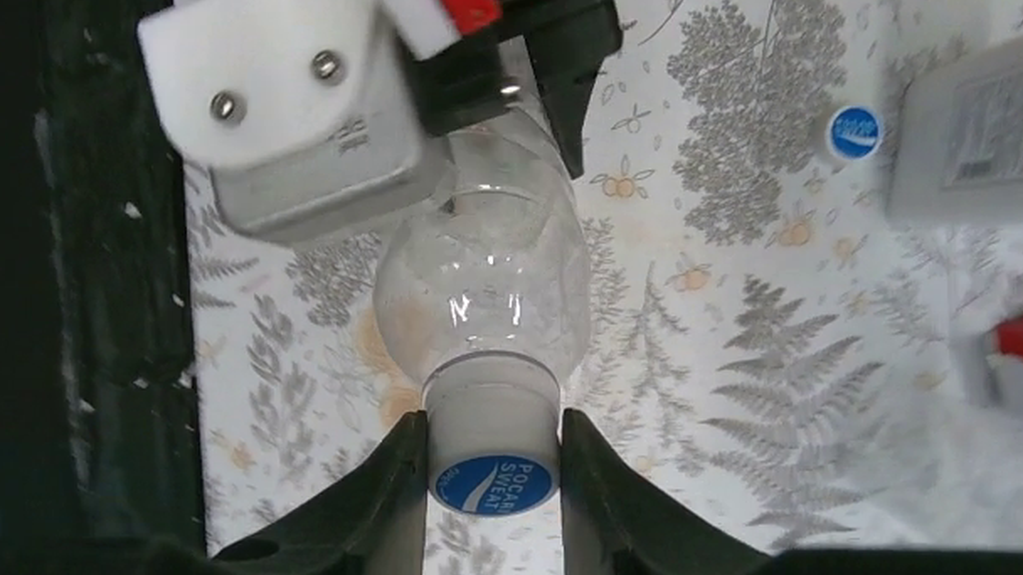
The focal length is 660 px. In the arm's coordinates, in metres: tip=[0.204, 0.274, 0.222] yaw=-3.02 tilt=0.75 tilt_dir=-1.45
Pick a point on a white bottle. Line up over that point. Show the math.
White bottle: at (968, 162)
Going straight down, the gripper lands at: (503, 331)
Gap right in the image ≈ 0.200 m
Gap up in the image ≈ 0.080 m
Image right, in the arm's axes = (cos(yaw), sin(yaw)) = (cos(-3.02), sin(-3.02)) = (-0.993, -0.121)
Image up, in the arm's axes = (-sin(yaw), cos(yaw)) = (0.121, -0.993)
Move = gap right * image right + gap up * image up = 0.200 * (-0.993, -0.121) + 0.080 * (0.121, -0.993) = (-0.189, -0.104) m
New position = tip + move = (0.204, 0.274) + (-0.189, -0.104) = (0.015, 0.170) m
Distance to move = sqrt((-0.189)^2 + (-0.104)^2) = 0.216 m
Lined up already (within 0.02 m)? 0.216 >= 0.02, so no
